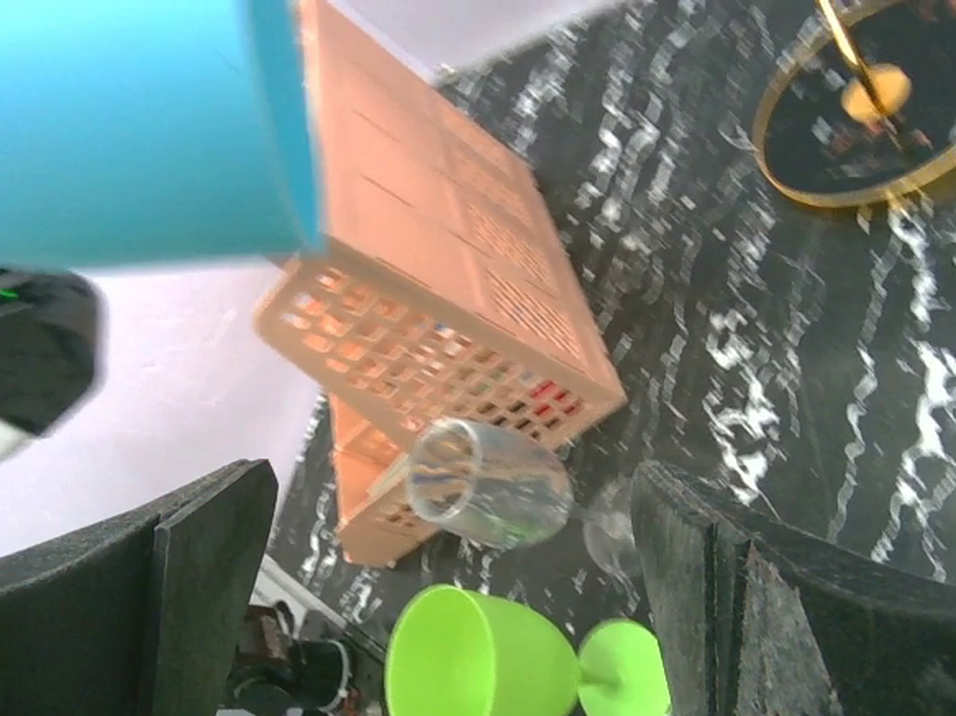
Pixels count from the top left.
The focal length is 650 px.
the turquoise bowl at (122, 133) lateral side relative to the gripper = left
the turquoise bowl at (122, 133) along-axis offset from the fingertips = 1 centimetre
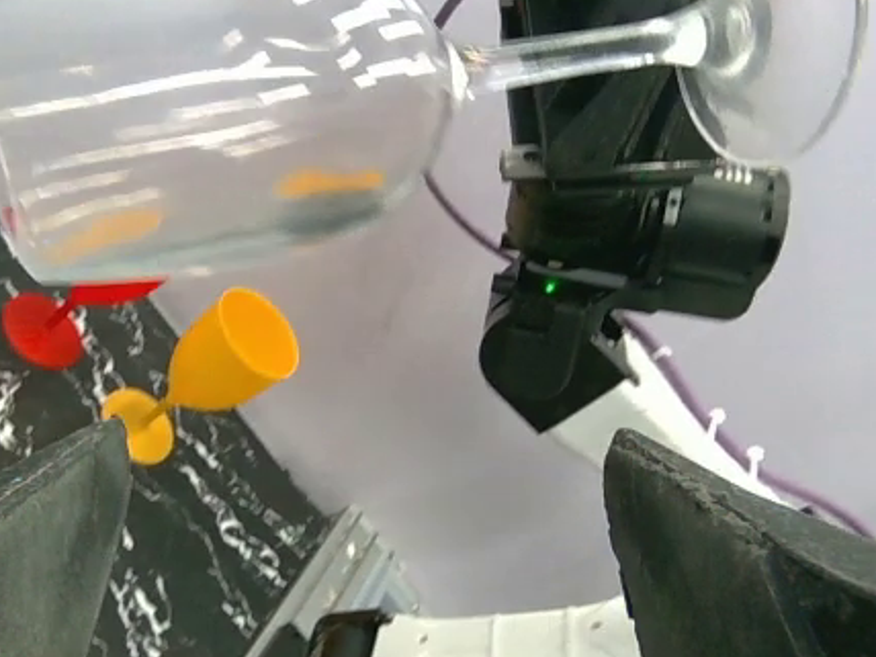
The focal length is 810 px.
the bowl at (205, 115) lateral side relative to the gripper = left
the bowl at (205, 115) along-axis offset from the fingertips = 4 centimetres
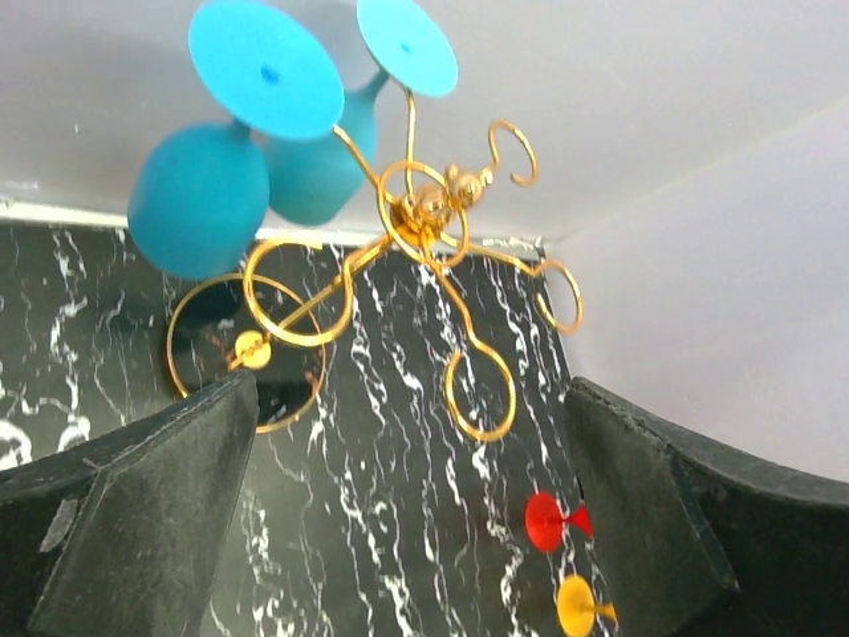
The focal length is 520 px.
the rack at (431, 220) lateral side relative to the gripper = right
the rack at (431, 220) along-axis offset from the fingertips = 15 centimetres
